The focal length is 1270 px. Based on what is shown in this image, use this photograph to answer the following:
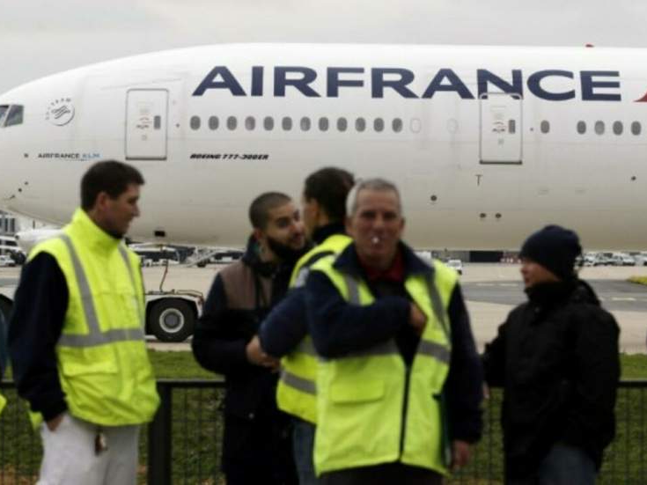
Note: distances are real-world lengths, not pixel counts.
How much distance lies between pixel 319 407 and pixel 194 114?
14063 millimetres

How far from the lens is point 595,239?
20.3 m

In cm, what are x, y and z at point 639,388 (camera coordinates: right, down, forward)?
(191, 89, 768)

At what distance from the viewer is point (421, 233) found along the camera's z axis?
65.3 ft

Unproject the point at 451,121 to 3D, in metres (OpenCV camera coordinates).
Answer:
(1.91, -1.82, 19.07)

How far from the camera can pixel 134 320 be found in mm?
6331

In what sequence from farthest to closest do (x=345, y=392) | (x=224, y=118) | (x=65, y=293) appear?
(x=224, y=118) → (x=65, y=293) → (x=345, y=392)

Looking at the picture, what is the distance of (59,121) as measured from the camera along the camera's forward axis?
19.1m

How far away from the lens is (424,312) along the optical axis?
16.9 feet

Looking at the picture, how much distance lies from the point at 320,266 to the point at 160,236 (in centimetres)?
1483

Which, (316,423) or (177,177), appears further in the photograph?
(177,177)

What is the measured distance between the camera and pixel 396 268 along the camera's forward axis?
17.3ft

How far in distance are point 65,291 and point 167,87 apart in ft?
43.9

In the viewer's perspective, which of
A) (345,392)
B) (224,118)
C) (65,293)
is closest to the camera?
(345,392)

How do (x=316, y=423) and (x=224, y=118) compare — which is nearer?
(x=316, y=423)

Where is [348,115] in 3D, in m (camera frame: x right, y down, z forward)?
(0.37, -1.90, 19.06)

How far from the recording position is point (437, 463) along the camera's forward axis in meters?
5.19

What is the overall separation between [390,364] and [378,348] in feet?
0.27

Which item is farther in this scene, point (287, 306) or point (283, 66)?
point (283, 66)

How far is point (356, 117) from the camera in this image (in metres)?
19.1

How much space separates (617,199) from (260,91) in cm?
574

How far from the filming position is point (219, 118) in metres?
19.0

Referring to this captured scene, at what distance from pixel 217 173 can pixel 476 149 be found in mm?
3901
